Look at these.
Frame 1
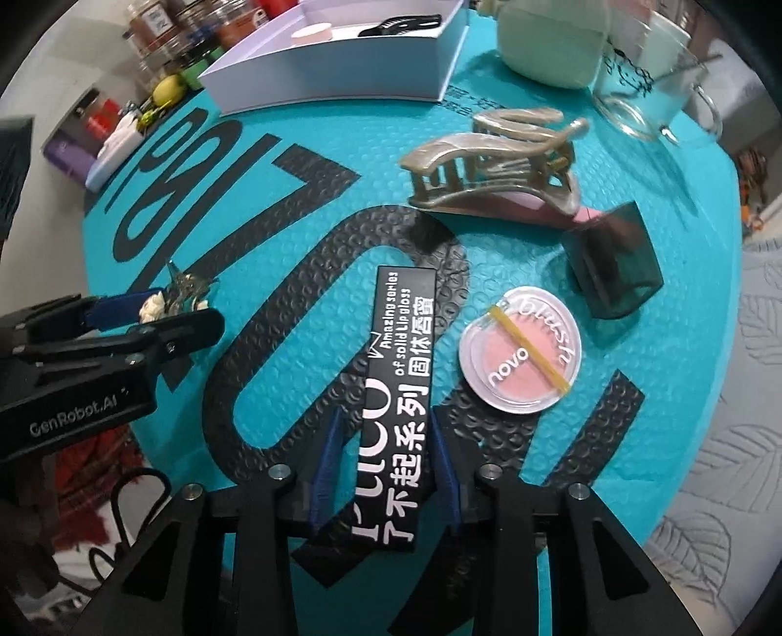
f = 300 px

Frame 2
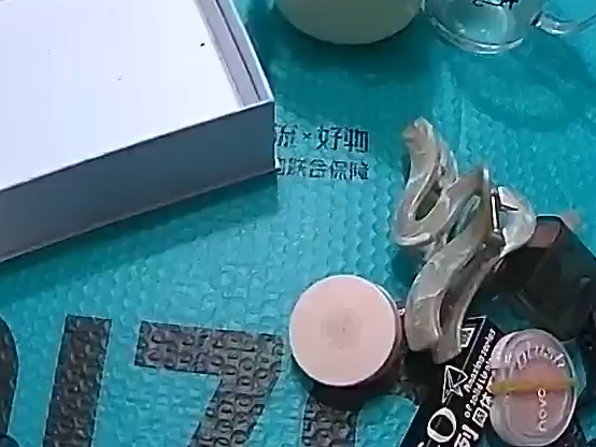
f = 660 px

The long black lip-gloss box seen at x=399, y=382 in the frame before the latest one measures 2.4 cm across.
